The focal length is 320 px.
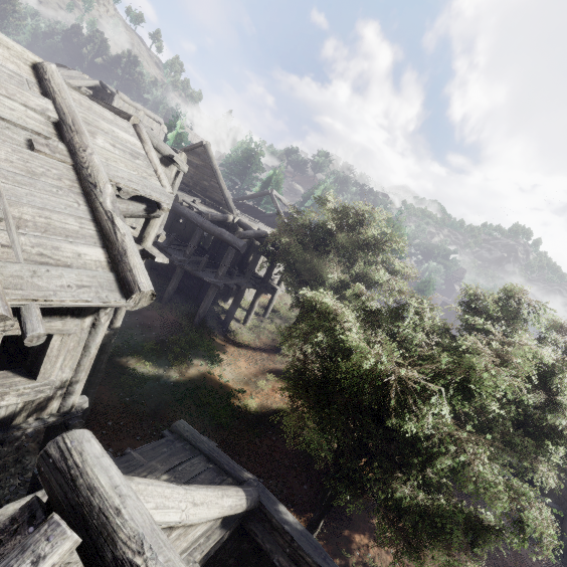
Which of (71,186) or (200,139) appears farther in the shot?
(200,139)

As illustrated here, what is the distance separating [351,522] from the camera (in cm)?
1013

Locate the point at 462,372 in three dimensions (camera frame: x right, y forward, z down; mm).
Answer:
(3770, 6693, 1873)

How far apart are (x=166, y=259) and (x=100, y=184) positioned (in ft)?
10.4

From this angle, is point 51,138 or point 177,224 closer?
point 51,138

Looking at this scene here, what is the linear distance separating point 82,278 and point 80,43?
95.5 metres

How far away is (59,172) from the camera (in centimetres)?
599

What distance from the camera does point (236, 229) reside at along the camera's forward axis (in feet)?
62.9

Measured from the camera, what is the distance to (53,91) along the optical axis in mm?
6910

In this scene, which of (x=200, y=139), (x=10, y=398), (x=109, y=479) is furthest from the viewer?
(x=200, y=139)

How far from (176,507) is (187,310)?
14236 mm

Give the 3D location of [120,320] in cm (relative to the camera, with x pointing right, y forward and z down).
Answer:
(-488, 962, 110)

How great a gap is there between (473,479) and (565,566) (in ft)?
49.7

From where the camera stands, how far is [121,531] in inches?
81.6

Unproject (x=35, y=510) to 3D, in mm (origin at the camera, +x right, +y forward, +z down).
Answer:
(-1803, 2322, 1652)

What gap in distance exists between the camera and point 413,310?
8.85 metres

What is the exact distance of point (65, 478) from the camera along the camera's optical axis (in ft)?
7.63

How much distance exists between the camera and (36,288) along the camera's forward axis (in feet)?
14.3

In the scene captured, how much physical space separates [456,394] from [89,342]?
7.36 m

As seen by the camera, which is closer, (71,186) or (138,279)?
(138,279)

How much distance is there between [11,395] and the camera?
205 inches

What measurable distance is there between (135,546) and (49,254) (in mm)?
4377

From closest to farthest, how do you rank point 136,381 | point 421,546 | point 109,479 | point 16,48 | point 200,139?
point 109,479, point 421,546, point 16,48, point 136,381, point 200,139
